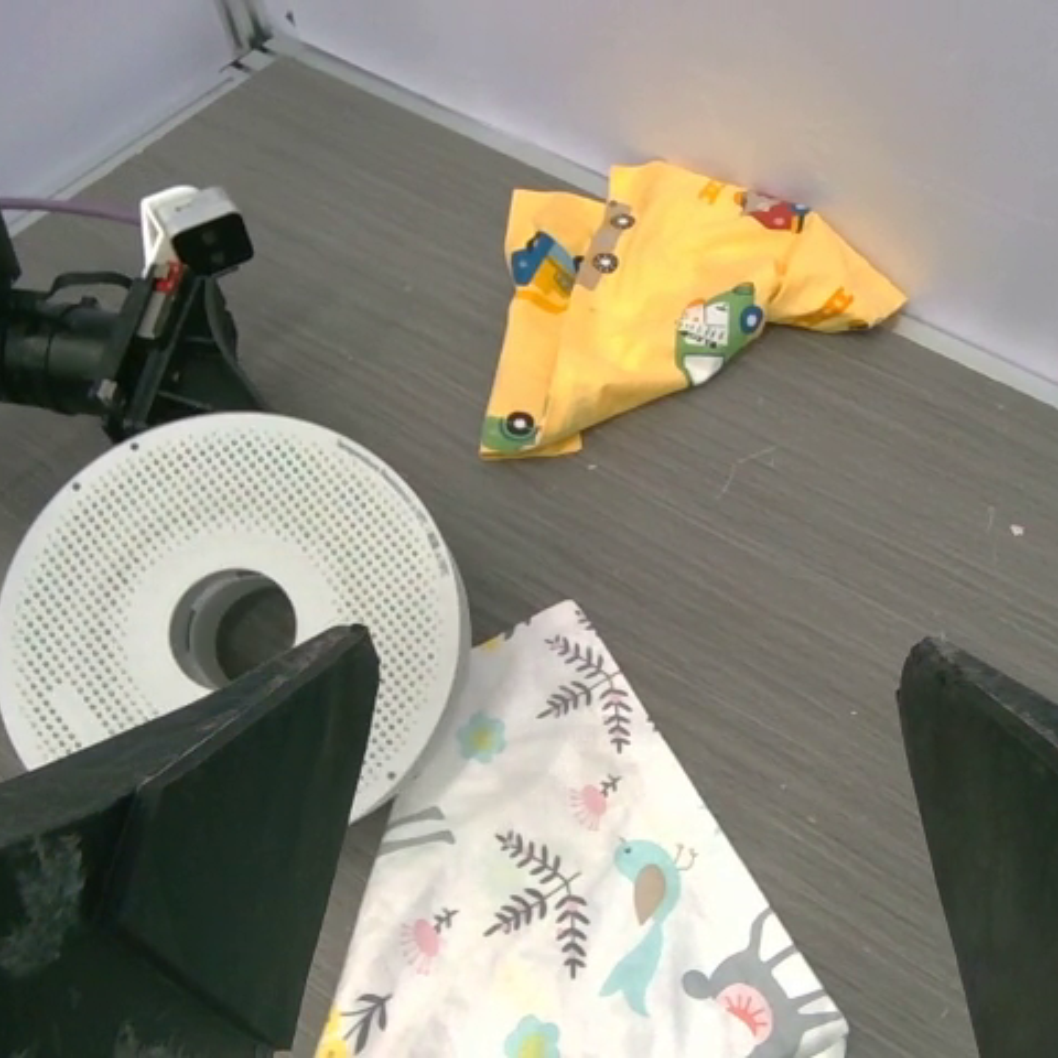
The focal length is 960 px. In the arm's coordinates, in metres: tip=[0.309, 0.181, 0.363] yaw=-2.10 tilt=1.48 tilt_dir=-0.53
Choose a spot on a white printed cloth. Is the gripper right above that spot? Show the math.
White printed cloth: at (569, 935)
Going straight down, the gripper lands at: (617, 1010)
Error right in the image ≈ -0.023 m
Error up in the image ≈ 0.032 m
Image right, in the arm's axes = (cos(yaw), sin(yaw)) = (cos(-2.10), sin(-2.10)) = (-0.505, -0.863)
Image up, in the arm's axes = (-sin(yaw), cos(yaw)) = (0.863, -0.505)
Move = error right × image right + error up × image up = -0.023 × (-0.505, -0.863) + 0.032 × (0.863, -0.505) = (0.039, 0.004) m
Goal = tip + move = (0.309, 0.181) + (0.039, 0.004) = (0.348, 0.185) m
Distance to move = √(0.039² + 0.004²) = 0.039 m
Lined up (within 0.02 m)? 0.039 ≥ 0.02, so no
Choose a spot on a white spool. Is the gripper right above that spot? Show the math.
White spool: at (239, 501)
Going straight down, the gripper lands at: (617, 1010)
Error right in the image ≈ -0.177 m
Error up in the image ≈ 0.191 m
Image right, in the arm's axes = (cos(yaw), sin(yaw)) = (cos(-2.10), sin(-2.10)) = (-0.505, -0.863)
Image up, in the arm's axes = (-sin(yaw), cos(yaw)) = (0.863, -0.505)
Move = error right × image right + error up × image up = -0.177 × (-0.505, -0.863) + 0.191 × (0.863, -0.505) = (0.254, 0.056) m
Goal = tip + move = (0.309, 0.181) + (0.254, 0.056) = (0.563, 0.237) m
Distance to move = √(0.254² + 0.056²) = 0.260 m
Lined up (within 0.02 m)? 0.260 ≥ 0.02, so no
